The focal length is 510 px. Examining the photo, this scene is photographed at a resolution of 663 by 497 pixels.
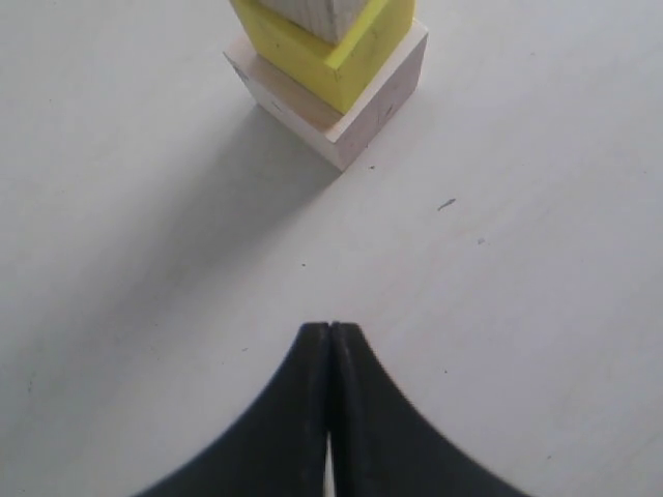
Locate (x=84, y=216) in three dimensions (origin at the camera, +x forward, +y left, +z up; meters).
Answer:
(0.363, 0.173, 0.006)

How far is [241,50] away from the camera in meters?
0.279

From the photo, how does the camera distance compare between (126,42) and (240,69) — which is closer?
(240,69)

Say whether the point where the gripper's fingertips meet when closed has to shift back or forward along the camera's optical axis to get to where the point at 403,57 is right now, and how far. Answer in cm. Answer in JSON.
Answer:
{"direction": "forward", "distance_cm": 15.1}

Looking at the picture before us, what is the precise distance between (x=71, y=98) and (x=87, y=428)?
231 mm

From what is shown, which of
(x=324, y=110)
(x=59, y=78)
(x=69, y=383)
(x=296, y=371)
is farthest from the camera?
(x=59, y=78)

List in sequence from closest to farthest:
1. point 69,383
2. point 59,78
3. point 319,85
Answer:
point 319,85
point 69,383
point 59,78

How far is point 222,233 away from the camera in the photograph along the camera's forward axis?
1.155 ft

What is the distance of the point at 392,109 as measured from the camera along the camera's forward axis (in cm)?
33.1

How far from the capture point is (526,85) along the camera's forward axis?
0.343 m

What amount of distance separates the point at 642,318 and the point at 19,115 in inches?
17.60

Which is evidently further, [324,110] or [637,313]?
[637,313]

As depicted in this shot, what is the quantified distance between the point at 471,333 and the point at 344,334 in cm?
24.2

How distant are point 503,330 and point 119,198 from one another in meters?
0.276

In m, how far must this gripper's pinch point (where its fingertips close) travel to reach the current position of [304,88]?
0.189

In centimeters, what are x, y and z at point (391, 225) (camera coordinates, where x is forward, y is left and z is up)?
(34.2, -4.1, 0.0)

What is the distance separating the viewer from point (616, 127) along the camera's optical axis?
0.335m

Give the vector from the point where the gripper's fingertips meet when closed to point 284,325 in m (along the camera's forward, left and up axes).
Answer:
(0.221, 0.032, -0.035)

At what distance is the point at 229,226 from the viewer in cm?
35.2

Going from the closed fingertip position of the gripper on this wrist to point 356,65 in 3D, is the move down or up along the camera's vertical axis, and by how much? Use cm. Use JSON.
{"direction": "up", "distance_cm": 10.5}

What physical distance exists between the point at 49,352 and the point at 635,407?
0.383m

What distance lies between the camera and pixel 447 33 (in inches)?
13.87

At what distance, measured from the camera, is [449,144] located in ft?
1.128

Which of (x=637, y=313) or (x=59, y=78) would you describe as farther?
(x=59, y=78)

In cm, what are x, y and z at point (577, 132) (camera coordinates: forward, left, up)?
(33.7, -16.2, 6.1)

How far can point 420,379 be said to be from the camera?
32.9 centimetres

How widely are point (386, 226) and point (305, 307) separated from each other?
0.253ft
